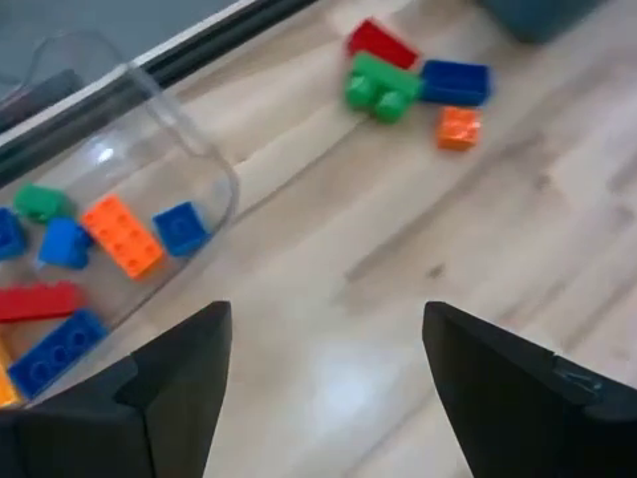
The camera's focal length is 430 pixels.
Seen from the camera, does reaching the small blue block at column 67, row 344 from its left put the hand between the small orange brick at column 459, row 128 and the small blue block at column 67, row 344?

no

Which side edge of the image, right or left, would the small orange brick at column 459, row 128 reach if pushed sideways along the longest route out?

left

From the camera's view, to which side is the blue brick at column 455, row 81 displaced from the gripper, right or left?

right

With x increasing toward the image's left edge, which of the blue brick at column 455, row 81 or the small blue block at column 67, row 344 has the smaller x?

the blue brick

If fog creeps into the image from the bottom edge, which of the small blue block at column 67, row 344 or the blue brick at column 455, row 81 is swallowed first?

the small blue block

